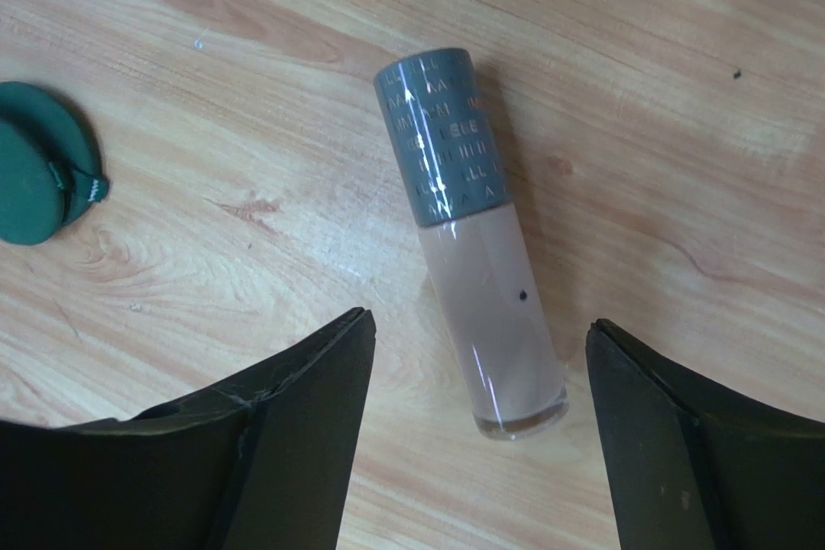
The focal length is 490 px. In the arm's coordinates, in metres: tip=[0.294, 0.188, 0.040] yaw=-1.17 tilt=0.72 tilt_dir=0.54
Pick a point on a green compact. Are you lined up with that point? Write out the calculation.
Green compact: pixel (38, 166)
Where the gripper would land if lowered straight down: (478, 330)
Offset right in the picture ≈ -0.158 m
Offset up in the picture ≈ 0.052 m
Picture right, in the arm's axes = (cos(yaw), sin(yaw)) = (cos(-1.17), sin(-1.17)) = (0.390, -0.921)
Picture up, in the arm's axes = (-sin(yaw), cos(yaw)) = (0.921, 0.390)
Move = offset right × picture right + offset up × picture up = -0.158 × (0.390, -0.921) + 0.052 × (0.921, 0.390) = (-0.014, 0.166) m
Target = tip + move = (0.294, 0.188) + (-0.014, 0.166) = (0.280, 0.354) m
Distance to move = √((-0.014)² + 0.166²) = 0.167 m
Lined up (within 0.02 m)? 0.167 ≥ 0.02, so no
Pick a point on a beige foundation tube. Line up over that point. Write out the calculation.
Beige foundation tube: pixel (494, 304)
Where the gripper would land if lowered straight down: (478, 330)
Offset right in the picture ≈ 0.004 m
Offset up in the picture ≈ 0.008 m
Picture right, in the arm's axes = (cos(yaw), sin(yaw)) = (cos(-1.17), sin(-1.17)) = (0.390, -0.921)
Picture up, in the arm's axes = (-sin(yaw), cos(yaw)) = (0.921, 0.390)
Move = offset right × picture right + offset up × picture up = 0.004 × (0.390, -0.921) + 0.008 × (0.921, 0.390) = (0.009, -0.001) m
Target = tip + move = (0.294, 0.188) + (0.009, -0.001) = (0.303, 0.187) m
Distance to move = √(0.009² + (-0.001)²) = 0.009 m
Lined up already (within 0.02 m)? 0.009 < 0.02, so yes
